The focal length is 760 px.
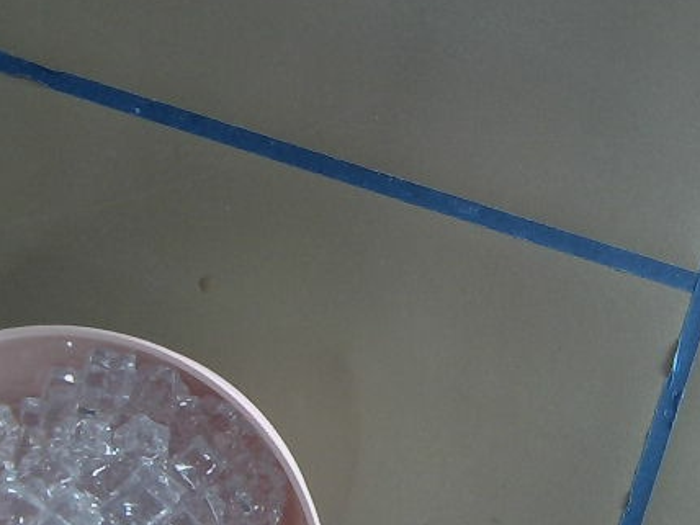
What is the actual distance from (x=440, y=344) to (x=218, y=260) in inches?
4.57

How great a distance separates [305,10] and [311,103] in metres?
0.046

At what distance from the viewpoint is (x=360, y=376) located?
0.369 meters

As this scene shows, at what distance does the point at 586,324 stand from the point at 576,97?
4.38 inches

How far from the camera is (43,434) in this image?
1.107 feet

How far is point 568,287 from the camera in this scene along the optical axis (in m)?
0.363

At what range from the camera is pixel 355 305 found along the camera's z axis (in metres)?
0.370

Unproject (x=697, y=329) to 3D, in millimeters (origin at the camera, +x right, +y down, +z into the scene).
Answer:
(169, 33, 359)

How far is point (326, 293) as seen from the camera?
14.60 inches

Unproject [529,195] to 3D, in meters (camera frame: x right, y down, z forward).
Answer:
(0.087, -0.033, 0.365)

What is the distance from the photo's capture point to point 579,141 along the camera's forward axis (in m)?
0.364

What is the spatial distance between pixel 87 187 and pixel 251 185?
0.080 metres

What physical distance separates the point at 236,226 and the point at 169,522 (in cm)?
13.8

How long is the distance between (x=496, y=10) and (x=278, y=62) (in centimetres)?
11.0

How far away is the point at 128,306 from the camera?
37.7 cm

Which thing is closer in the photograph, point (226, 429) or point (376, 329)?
point (226, 429)

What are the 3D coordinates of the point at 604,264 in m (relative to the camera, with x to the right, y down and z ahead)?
(0.124, 0.001, 0.362)

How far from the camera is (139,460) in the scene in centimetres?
33.2

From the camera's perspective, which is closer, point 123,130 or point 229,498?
point 229,498

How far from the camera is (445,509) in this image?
0.366 meters
